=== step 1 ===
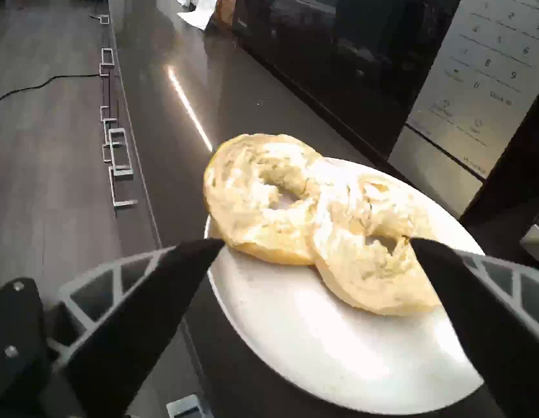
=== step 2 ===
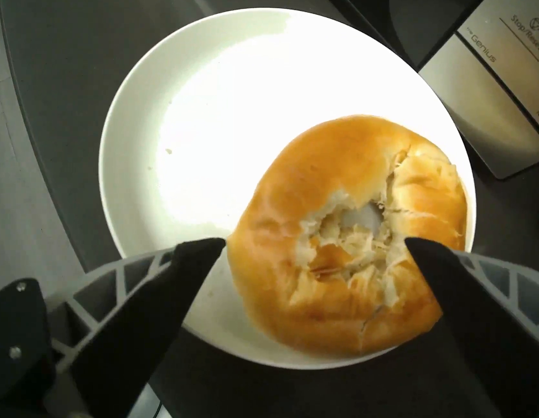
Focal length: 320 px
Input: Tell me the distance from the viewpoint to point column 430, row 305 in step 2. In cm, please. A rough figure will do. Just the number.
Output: 11
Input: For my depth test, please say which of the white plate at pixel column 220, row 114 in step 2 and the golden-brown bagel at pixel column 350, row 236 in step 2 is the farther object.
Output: white plate
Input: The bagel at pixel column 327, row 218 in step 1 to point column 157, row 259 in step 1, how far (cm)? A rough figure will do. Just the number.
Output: 10
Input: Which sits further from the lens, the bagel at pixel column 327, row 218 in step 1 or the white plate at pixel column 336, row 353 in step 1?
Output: bagel
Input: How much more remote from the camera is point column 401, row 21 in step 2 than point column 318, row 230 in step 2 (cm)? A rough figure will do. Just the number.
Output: 5
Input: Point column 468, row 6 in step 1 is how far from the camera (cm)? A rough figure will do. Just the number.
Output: 18
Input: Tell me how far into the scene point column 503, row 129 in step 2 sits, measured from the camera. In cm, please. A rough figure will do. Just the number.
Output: 15
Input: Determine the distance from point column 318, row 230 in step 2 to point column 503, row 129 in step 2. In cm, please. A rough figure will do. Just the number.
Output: 13
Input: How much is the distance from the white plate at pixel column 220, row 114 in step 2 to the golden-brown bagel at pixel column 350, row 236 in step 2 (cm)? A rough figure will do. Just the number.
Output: 9
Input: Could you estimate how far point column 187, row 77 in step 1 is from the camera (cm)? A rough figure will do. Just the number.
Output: 37
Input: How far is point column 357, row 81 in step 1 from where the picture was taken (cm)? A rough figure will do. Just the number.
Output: 29
